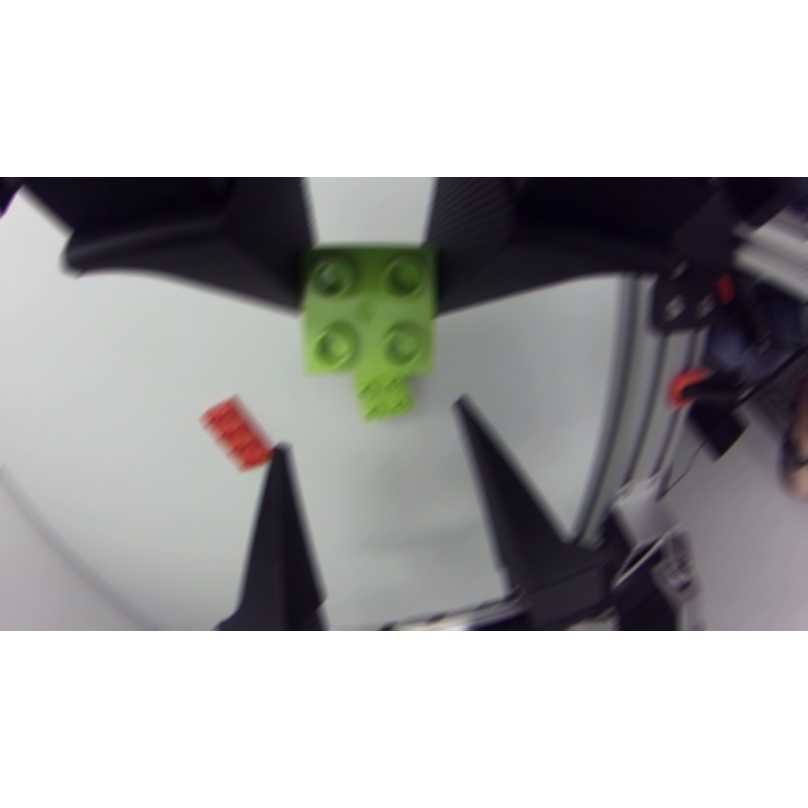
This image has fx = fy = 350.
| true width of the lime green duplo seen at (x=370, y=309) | 0.031 metres |
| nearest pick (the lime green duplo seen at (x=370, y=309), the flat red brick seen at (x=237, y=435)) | the lime green duplo |
